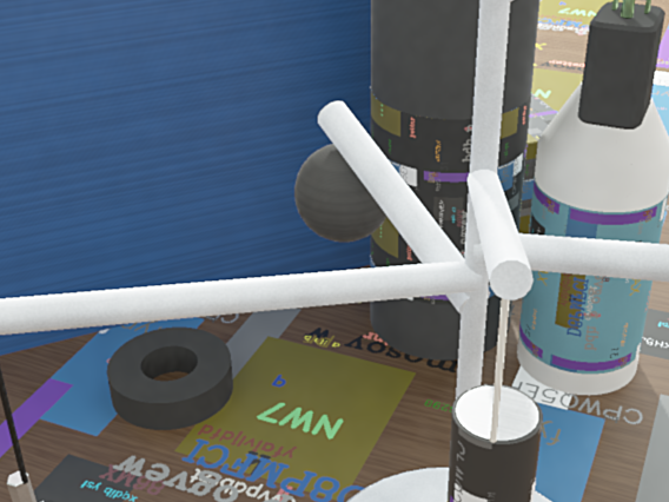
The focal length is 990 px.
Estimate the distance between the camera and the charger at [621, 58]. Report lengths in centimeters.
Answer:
38.1 cm
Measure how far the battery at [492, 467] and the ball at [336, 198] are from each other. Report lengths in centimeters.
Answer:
16.0 cm
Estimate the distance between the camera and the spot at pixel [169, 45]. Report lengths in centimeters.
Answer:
54.8 cm
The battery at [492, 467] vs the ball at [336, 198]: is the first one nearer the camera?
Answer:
Yes
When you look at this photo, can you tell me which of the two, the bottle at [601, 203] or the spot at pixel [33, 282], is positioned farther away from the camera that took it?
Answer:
The spot at pixel [33, 282]
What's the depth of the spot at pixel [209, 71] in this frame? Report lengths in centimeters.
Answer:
56.5 cm
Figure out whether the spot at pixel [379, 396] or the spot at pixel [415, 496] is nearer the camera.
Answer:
The spot at pixel [415, 496]
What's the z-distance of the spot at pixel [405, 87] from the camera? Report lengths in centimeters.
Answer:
50.8 cm
